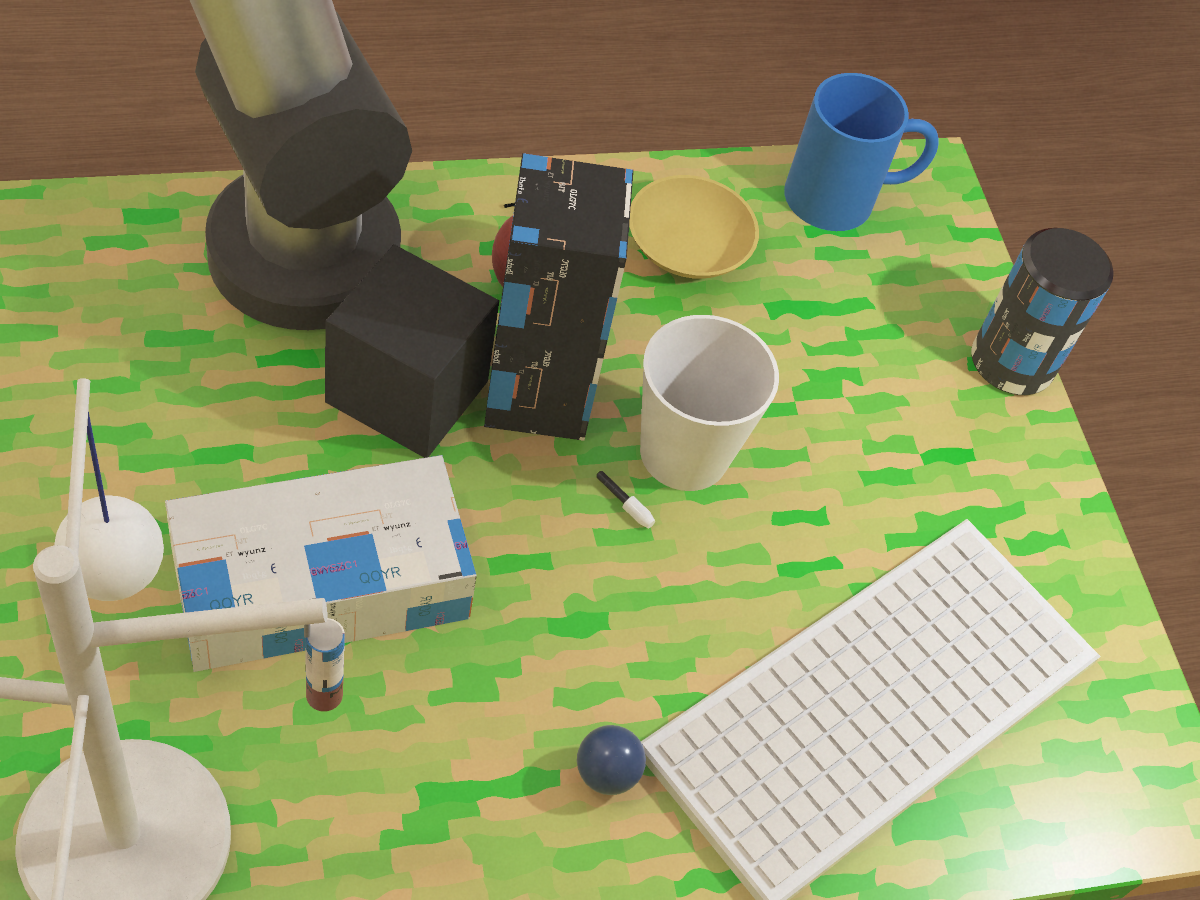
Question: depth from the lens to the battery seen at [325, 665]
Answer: Somewhere near 31.6 inches.

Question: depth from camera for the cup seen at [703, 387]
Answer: The depth is 46.9 inches.

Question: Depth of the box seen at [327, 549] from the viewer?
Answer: Looks like 41.4 inches.

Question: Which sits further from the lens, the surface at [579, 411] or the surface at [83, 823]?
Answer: The farther one is the surface at [579, 411].

